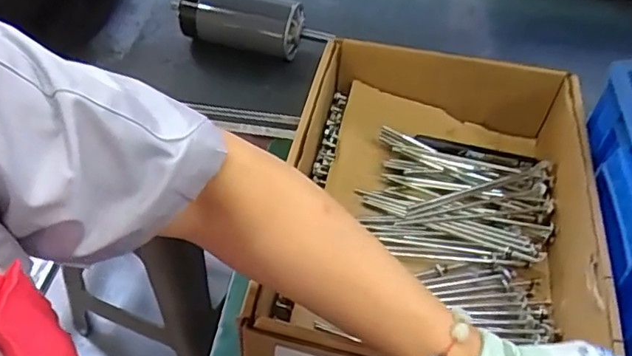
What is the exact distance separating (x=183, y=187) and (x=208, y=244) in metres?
0.059

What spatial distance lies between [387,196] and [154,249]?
1.759ft

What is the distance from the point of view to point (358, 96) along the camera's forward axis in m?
0.640

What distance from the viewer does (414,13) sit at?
3.428ft

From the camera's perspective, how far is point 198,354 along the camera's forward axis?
1.067 meters

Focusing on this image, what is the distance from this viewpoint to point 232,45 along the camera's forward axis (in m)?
0.778

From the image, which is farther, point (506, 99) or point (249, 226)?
point (506, 99)

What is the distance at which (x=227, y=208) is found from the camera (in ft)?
1.055

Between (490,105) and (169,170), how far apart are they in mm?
451

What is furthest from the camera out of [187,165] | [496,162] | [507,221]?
[496,162]

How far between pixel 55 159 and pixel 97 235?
0.181 ft

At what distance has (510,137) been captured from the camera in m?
0.660

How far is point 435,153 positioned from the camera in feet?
1.915

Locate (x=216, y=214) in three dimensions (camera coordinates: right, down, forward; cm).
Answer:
(-5.9, 2.2, 32.4)

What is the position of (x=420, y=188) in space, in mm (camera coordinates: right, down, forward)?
(100, 11, 549)

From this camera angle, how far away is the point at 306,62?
0.802m

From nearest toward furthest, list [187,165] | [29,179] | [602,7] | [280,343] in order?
[29,179] < [187,165] < [280,343] < [602,7]

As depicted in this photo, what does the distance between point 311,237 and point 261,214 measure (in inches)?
1.26

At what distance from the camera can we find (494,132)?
659 mm

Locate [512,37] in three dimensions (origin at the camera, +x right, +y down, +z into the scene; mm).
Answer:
(321, -229, 968)

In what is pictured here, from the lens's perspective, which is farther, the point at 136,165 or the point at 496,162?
the point at 496,162

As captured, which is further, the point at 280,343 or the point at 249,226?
the point at 280,343

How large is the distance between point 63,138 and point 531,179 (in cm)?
46.4
